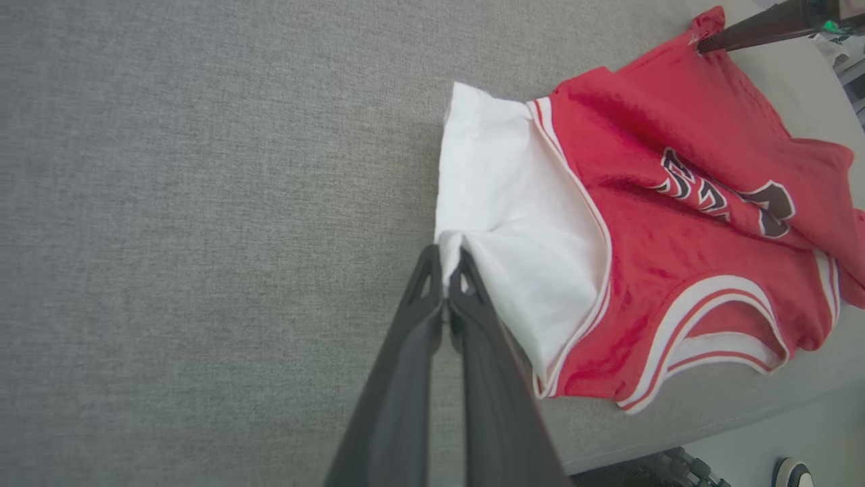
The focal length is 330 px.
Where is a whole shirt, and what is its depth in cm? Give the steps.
Position in the image: (675, 203)
Opposite edges: (604, 68), (691, 367)
Apparent size = sqrt((691 - 604)**2 + (367 - 68)**2) = 311 px
Physical size ~ 19.8 cm
Distance = focal length * physical size / apparent size = 330 * 19.8 / 311 = 21.0 cm
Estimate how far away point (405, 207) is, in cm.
16.4
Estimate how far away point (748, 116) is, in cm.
28.0
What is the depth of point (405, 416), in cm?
5.9
